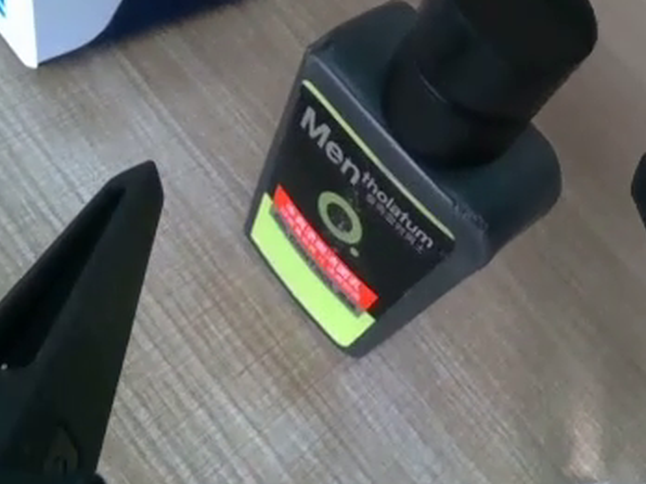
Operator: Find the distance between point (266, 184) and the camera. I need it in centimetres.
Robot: 18.2 centimetres
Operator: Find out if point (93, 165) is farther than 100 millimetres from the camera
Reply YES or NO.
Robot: YES
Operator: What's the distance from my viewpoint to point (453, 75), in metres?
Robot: 0.110 metres
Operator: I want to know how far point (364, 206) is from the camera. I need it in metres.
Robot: 0.148 metres
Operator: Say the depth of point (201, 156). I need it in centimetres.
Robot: 22.9 centimetres
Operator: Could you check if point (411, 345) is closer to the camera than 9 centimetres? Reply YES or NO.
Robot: NO
